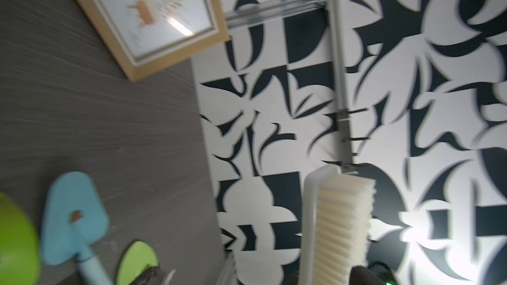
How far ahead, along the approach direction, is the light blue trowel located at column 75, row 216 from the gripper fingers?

11.2cm

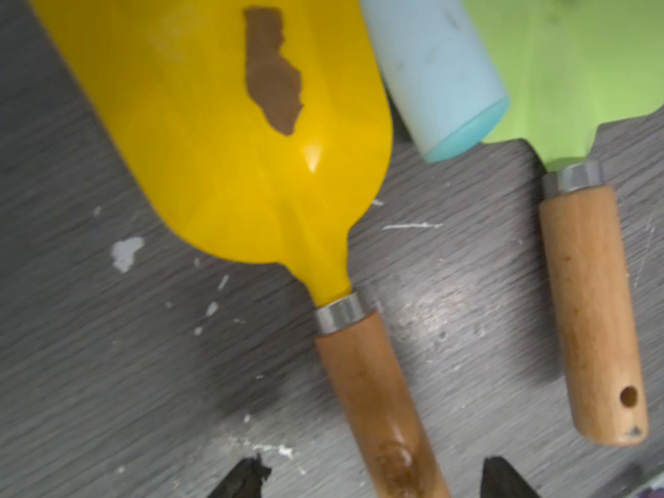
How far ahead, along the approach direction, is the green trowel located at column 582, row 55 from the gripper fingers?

6.5cm

